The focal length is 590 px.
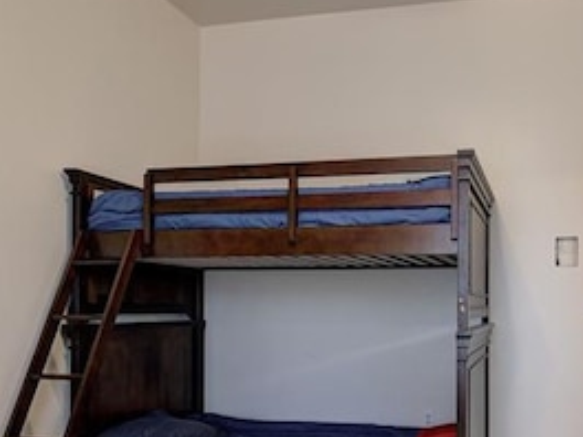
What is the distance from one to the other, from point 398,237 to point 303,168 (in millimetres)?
537

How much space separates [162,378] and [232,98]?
1.97m

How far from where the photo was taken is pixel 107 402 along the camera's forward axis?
3.31m

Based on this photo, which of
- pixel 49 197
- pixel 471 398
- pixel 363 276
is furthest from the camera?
pixel 363 276

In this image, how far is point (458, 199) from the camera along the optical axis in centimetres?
246

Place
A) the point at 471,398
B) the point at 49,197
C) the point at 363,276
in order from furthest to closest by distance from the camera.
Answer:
the point at 363,276 > the point at 49,197 > the point at 471,398

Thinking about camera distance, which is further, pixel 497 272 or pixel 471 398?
pixel 497 272

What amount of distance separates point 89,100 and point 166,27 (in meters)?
0.95

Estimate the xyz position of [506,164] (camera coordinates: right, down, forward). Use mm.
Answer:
(1336, -333, 3559)

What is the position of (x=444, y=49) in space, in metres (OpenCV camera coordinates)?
(1.00, -1.05, 3.84)

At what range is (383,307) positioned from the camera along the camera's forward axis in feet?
12.4

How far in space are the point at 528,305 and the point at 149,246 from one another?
213 cm

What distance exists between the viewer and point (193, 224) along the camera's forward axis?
9.76 feet

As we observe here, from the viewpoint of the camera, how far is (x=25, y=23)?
3.24 m

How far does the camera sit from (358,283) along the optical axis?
152 inches

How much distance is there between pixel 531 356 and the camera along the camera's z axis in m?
3.31

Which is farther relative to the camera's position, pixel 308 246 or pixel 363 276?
pixel 363 276

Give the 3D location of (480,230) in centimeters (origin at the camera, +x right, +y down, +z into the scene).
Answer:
(100, 6, 300)

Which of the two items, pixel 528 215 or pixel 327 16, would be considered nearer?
pixel 528 215

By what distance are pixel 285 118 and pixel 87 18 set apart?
49.2 inches

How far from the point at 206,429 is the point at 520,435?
182 cm

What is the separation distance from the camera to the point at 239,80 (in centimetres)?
448

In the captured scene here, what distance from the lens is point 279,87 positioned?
4336 millimetres
